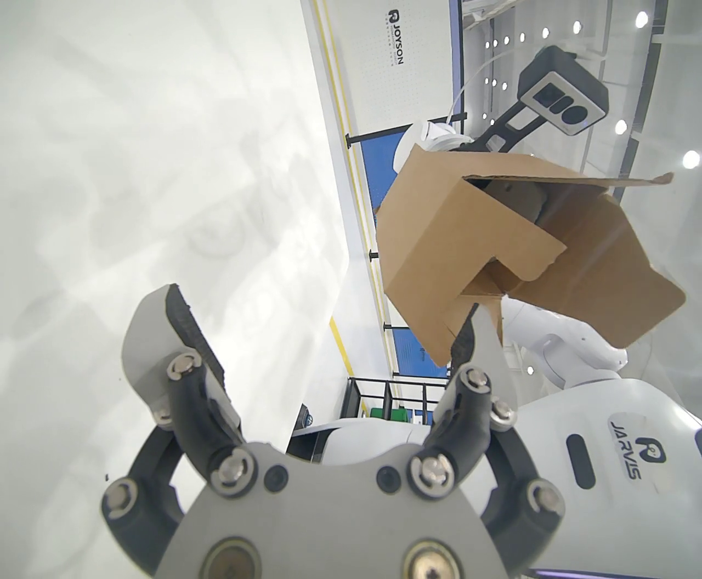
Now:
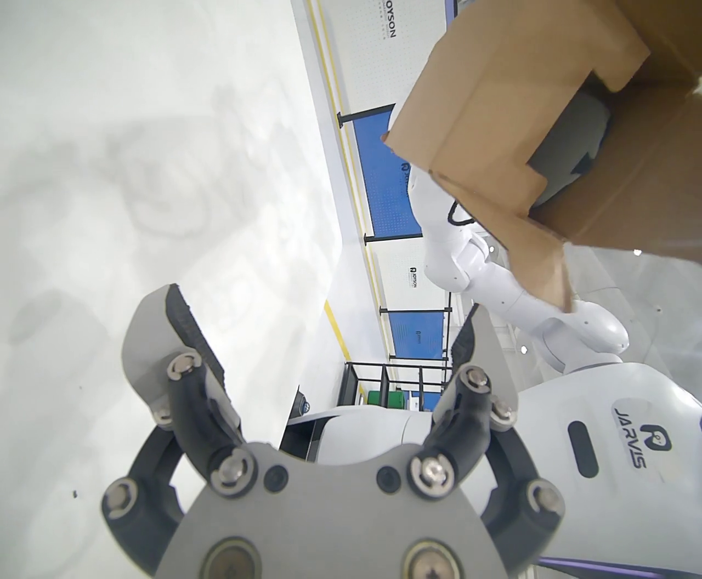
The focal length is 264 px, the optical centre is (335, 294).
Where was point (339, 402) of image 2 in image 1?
[341, 416]
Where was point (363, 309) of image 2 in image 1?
[367, 325]
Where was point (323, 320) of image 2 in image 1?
[328, 334]
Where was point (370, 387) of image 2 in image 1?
[373, 404]
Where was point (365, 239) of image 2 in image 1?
[370, 255]
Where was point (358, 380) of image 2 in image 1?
[361, 396]
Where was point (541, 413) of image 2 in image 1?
[540, 427]
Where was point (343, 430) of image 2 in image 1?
[345, 441]
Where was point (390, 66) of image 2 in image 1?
[397, 91]
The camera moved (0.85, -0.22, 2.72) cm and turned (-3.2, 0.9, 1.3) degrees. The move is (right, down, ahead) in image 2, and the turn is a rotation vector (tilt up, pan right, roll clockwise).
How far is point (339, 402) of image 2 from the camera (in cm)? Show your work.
In image 1: (341, 416)
Lens distortion: small
Corrected for the turn = (341, 416) rotated by (3.2, -0.9, -1.3) degrees = (339, 398)
Shift in y = 398 - 402 = -4 px, too small to triangulate
Depth by eye: about 237.7 cm
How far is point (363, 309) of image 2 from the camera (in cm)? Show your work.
In image 1: (367, 325)
Lens distortion: small
Corrected for the turn = (367, 325) rotated by (3.2, -0.9, -1.3) degrees = (363, 309)
Shift in x = 363 - 363 = 0 px, too small to triangulate
Depth by eye: about 334.9 cm
